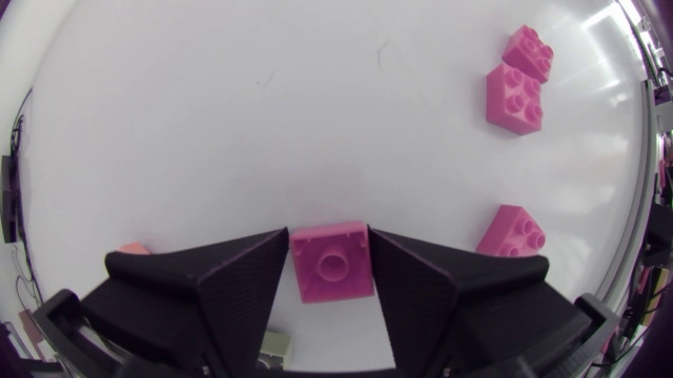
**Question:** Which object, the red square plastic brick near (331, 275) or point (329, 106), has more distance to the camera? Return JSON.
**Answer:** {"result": "point (329, 106)"}

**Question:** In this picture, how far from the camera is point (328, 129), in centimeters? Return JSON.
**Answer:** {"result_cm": 11.7}

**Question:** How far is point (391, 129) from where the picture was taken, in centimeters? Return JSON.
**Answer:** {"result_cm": 11.5}

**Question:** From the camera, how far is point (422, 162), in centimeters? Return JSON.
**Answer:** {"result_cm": 11.3}

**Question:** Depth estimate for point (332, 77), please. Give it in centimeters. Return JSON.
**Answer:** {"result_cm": 11.8}

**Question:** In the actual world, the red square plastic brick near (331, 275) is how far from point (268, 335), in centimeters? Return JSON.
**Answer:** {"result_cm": 6.0}

